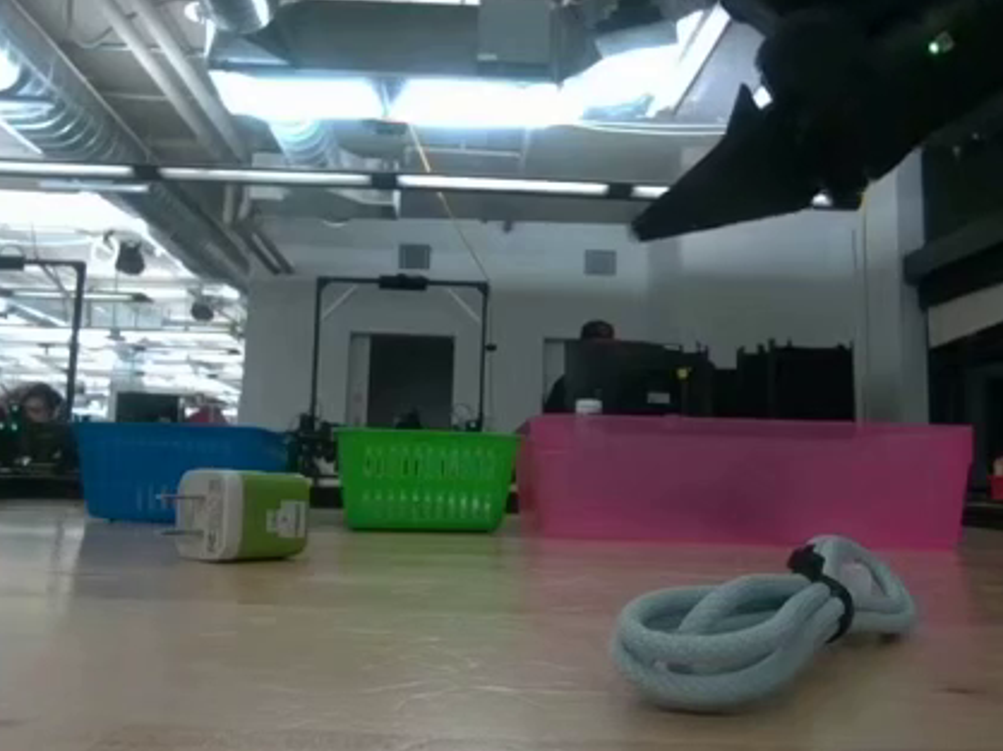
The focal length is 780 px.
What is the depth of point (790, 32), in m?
0.269
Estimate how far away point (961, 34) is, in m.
0.307
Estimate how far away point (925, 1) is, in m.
0.312
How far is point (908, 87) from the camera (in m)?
0.317
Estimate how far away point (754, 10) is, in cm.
35.2
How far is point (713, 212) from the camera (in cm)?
35.9
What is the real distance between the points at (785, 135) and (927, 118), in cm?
5.9
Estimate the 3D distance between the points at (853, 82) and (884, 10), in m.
0.080
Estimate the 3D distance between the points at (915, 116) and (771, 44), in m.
0.095
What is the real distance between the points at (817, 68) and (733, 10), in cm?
12.7
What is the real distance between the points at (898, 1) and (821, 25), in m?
0.081
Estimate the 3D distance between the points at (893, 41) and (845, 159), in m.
0.088
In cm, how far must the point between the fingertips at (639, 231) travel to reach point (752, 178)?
5.6
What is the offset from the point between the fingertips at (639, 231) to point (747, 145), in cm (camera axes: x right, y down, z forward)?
4.0, -3.1, -3.5
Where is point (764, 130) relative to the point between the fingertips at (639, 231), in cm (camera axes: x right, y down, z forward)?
4.0, -3.0, -5.6
